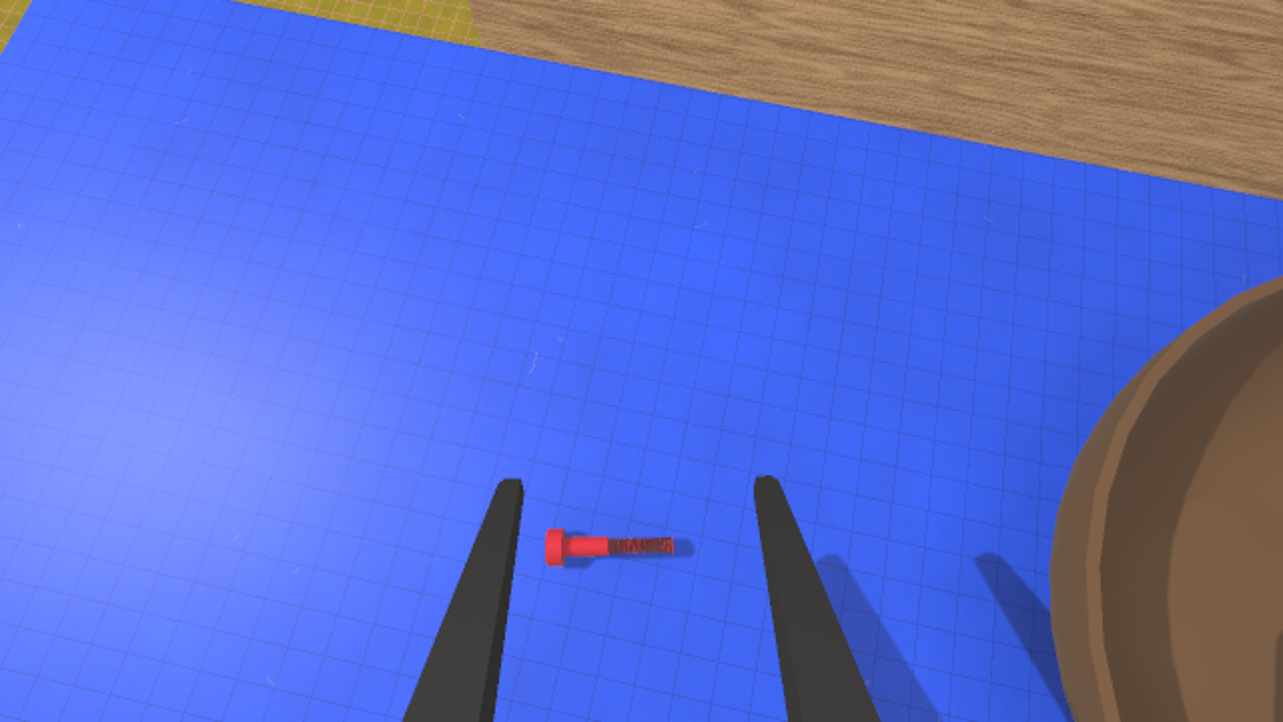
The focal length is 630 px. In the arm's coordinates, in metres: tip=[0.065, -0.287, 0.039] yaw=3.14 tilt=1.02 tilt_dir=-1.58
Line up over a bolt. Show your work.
Bolt: at (598, 546)
Where the gripper would land if lowered straight down: (637, 504)
Offset right in the picture ~ -0.012 m
Offset up in the picture ~ -0.012 m
Picture right, in the arm's axes = (cos(yaw), sin(yaw)) = (cos(3.14), sin(3.14)) = (-1.000, 0.002)
Picture up, in the arm's axes = (-sin(yaw), cos(yaw)) = (-0.002, -1.000)
Move = offset right * picture right + offset up * picture up = -0.012 * (-1.000, 0.002) + (-0.012) * (-0.002, -1.000) = (0.012, 0.012) m
Target = tip + move = (0.065, -0.287) + (0.012, 0.012) = (0.077, -0.275) m
Distance to move = sqrt(0.012**2 + 0.012**2) = 0.017 m
Lined up already (within 0.02 m)? 0.017 < 0.02, so yes
